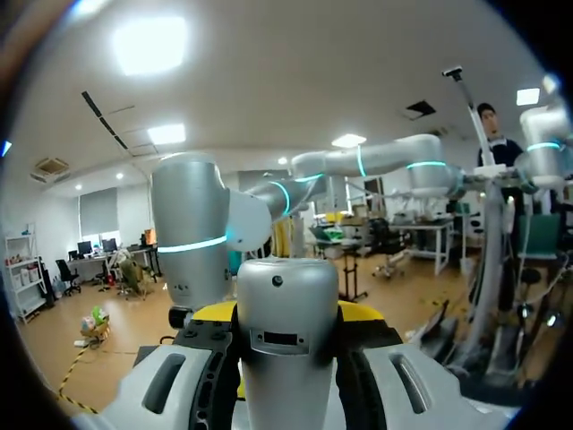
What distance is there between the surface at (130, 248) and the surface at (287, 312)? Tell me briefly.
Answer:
approx 508 centimeters
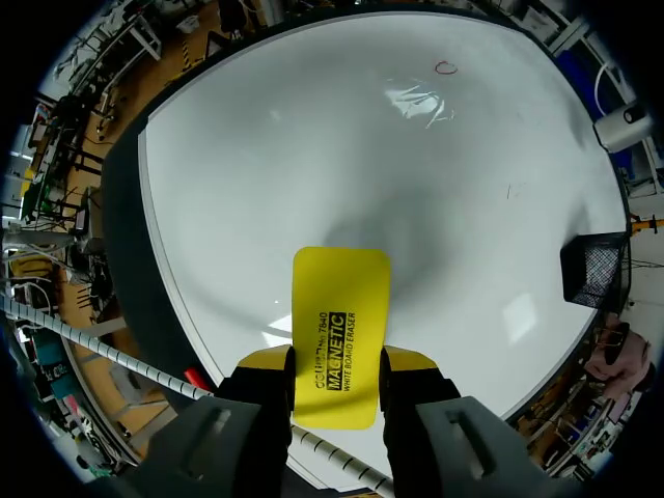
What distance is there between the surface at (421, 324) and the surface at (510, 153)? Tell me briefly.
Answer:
approx 20 centimeters
